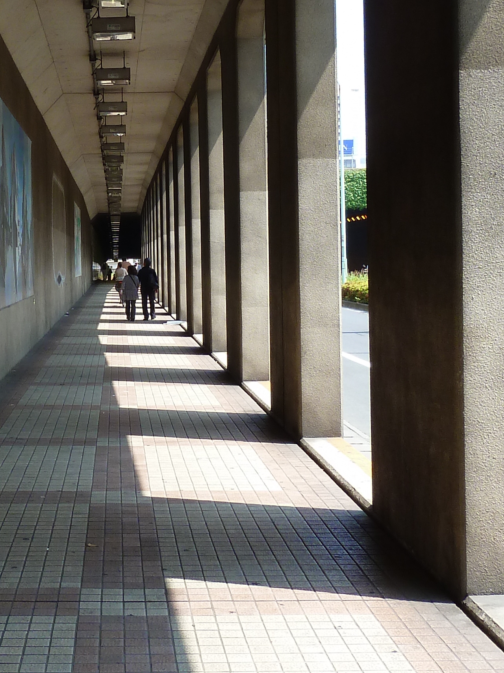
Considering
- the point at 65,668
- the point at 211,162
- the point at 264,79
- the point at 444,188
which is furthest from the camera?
the point at 211,162

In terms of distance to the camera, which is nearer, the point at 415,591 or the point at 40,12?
the point at 415,591

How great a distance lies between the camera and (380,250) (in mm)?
6279

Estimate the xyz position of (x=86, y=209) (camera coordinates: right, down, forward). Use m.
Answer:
(-7.64, -5.86, 48.59)

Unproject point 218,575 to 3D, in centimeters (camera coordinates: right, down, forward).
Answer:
(-17, 117, 535)

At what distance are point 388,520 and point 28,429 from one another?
4.60 m

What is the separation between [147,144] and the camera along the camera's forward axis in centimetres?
3070

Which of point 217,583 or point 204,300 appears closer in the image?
point 217,583

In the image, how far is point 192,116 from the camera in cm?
2026

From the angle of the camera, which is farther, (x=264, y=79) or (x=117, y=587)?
(x=264, y=79)

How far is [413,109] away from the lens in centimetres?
553

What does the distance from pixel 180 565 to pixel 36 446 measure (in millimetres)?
3730

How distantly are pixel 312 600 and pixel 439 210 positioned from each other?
1914mm

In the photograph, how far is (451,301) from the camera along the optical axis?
16.6 feet

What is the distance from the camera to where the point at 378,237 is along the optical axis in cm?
631

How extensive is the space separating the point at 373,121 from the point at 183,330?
18230mm

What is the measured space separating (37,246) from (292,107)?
37.1 feet

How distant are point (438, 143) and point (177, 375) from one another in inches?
384

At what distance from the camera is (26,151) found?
16.9 metres

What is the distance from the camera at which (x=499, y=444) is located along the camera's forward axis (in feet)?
16.3

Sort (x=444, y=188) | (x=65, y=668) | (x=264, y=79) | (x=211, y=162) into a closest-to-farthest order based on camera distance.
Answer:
1. (x=65, y=668)
2. (x=444, y=188)
3. (x=264, y=79)
4. (x=211, y=162)

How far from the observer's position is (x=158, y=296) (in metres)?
39.3

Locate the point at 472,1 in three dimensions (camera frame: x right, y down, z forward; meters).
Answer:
(0.98, -1.50, 4.82)
